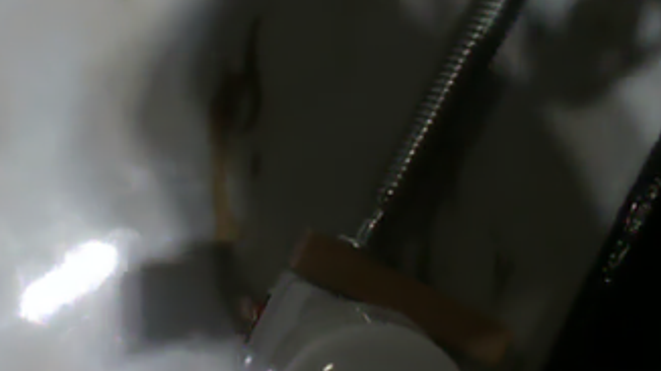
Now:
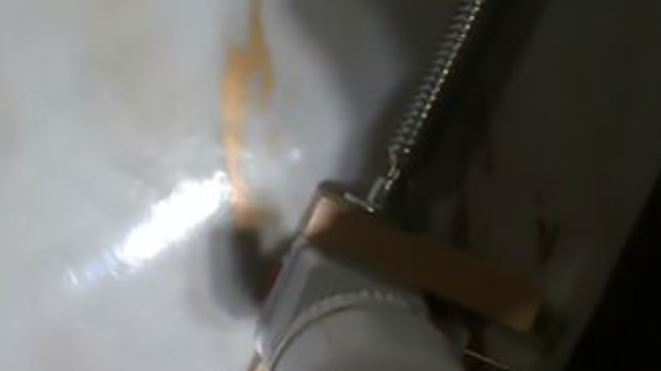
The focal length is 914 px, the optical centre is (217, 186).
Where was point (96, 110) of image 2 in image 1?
[91, 119]
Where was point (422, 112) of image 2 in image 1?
[402, 154]
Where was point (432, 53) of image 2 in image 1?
[414, 101]
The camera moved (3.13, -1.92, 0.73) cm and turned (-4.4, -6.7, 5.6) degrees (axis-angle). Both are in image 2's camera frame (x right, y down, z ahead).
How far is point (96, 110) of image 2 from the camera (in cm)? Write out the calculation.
In image 1: (91, 119)
Lens distortion: small
With the camera's turn undone = (91, 119) rotated by (4.4, 6.7, -5.6) degrees = (189, 56)
Shift in x = 189 - 96 = 93 px
Pixels from centre = 189 - 217 = -28 px
Depth = (focal length · move right - pixels from centre · move ahead) / shift = (914 · 3.13 - (-28) · 0.73) / 93 = (2860.82 - (-20.44)) / 93 = 2881.26 / 93 = 31.0 cm
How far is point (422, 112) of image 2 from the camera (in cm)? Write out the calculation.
In image 1: (402, 154)
Lens distortion: small
With the camera's turn undone = (402, 154) rotated by (4.4, 6.7, -5.6) degrees = (510, 57)
Shift in x = 510 - 422 = 88 px
Pixels from centre = 510 - 217 = 293 px
Depth = (focal length · move right - pixels from centre · move ahead) / shift = (914 · 3.13 - 293 · 0.73) / 88 = (2860.82 - 213.89) / 88 = 2646.93 / 88 = 30.1 cm
